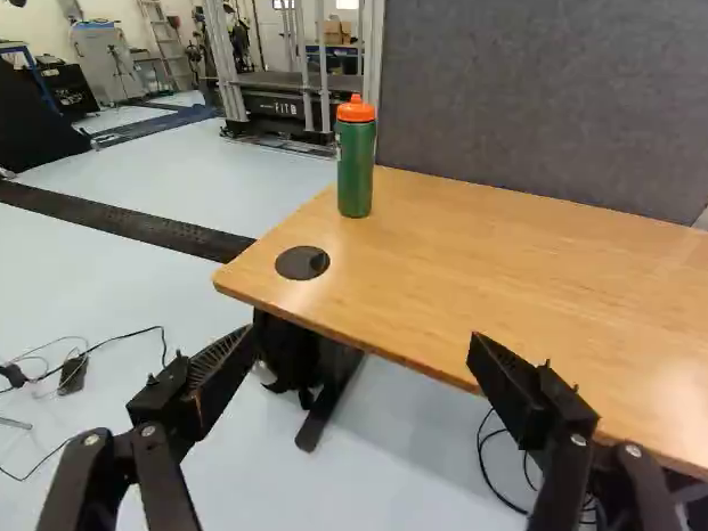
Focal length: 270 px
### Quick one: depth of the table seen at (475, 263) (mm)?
487

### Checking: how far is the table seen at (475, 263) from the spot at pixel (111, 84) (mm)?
6503

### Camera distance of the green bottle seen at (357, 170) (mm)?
532

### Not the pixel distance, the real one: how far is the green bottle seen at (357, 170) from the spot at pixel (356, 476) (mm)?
878

